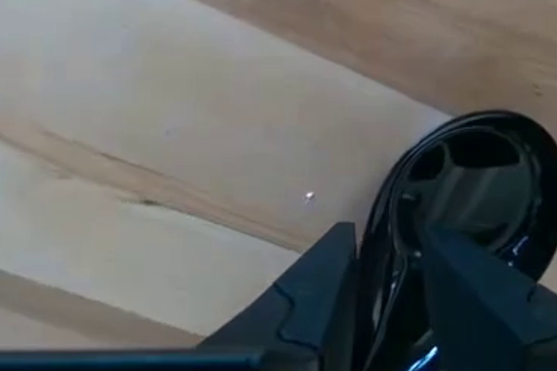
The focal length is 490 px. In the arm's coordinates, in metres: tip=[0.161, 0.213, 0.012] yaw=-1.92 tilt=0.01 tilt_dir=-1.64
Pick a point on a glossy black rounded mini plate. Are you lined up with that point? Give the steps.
Glossy black rounded mini plate: pixel (479, 179)
Where the gripper would land: (389, 210)
Offset right in the image ≈ 0.024 m
Offset up in the image ≈ 0.005 m
Image right, in the arm's axes = (cos(yaw), sin(yaw)) = (cos(-1.92), sin(-1.92)) = (-0.342, -0.940)
Image up, in the arm's axes = (-sin(yaw), cos(yaw)) = (0.940, -0.342)
Move = offset right * image right + offset up * image up = 0.024 * (-0.342, -0.940) + 0.005 * (0.940, -0.342) = (-0.004, -0.024) m
Goal = tip + move = (0.161, 0.213) + (-0.004, -0.024) = (0.157, 0.189) m
Distance to move = sqrt((-0.004)^2 + (-0.024)^2) = 0.024 m
Lined up (within 0.02 m)? 0.024 >= 0.02, so no
